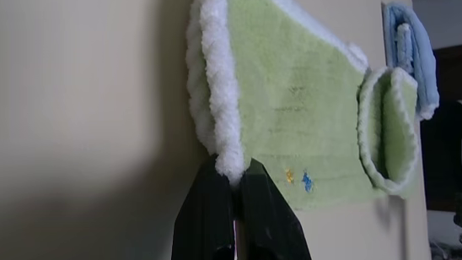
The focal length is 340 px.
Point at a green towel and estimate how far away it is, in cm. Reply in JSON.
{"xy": [289, 98], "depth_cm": 16.7}
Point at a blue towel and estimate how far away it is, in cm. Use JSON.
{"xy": [409, 50], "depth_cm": 47.1}
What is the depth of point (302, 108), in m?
0.175
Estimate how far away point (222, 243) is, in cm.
7.9
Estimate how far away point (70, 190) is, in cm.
9.9
